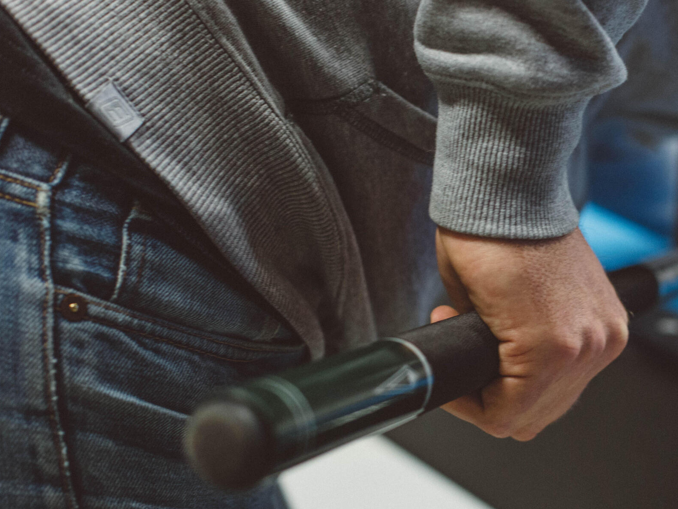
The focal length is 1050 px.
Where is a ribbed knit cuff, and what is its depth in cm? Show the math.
Location: (502, 165)
Opposite edges: (442, 81), (555, 235)
Span in the image = √((555 − 442)² + (235 − 81)²) = 191 px
Physical span ≈ 9.4 cm
Distance = focal length × physical span ÷ span in the image = 1050 × 9.4 ÷ 191 = 51.7 cm
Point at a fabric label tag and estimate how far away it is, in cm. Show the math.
Location: (115, 111)
Opposite edges: (98, 91), (133, 132)
Span in the image = √((133 − 98)² + (132 − 91)²) = 54 px
Physical span ≈ 2.6 cm
Distance = focal length × physical span ÷ span in the image = 1050 × 2.6 ÷ 54 = 50.6 cm
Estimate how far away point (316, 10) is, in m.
0.53
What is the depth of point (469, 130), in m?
0.52
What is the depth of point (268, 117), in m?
0.52
